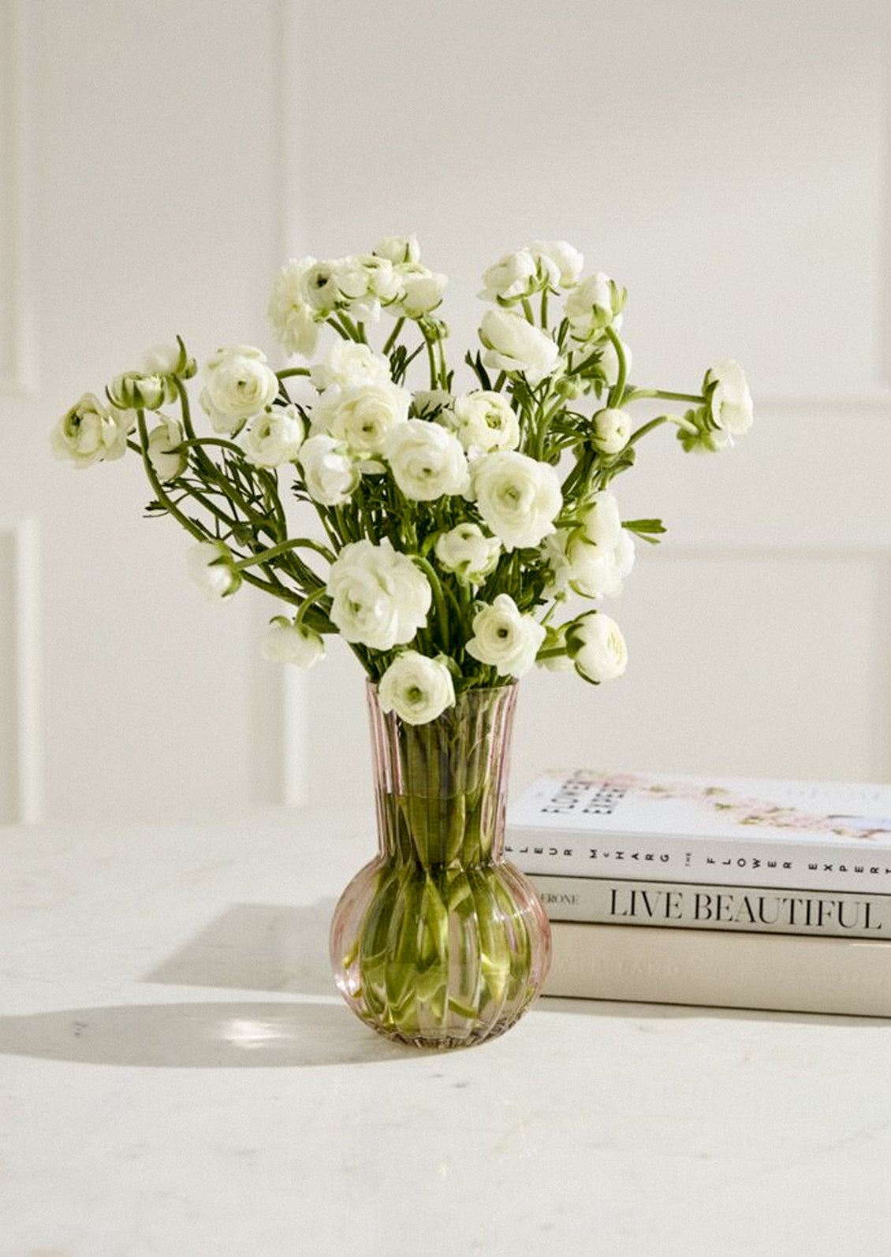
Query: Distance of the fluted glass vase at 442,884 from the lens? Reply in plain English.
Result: The camera is separated from the fluted glass vase at 442,884 by 1.35 m.
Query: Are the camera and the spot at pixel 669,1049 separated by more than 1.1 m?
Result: yes
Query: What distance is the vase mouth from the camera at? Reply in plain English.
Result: The image puts the vase mouth at a depth of 1.33 m.
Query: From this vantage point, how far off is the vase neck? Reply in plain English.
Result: The camera is separated from the vase neck by 1.34 m.
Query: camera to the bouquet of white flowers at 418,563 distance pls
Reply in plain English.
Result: The distance between the lens and the bouquet of white flowers at 418,563 is 1.29 m.
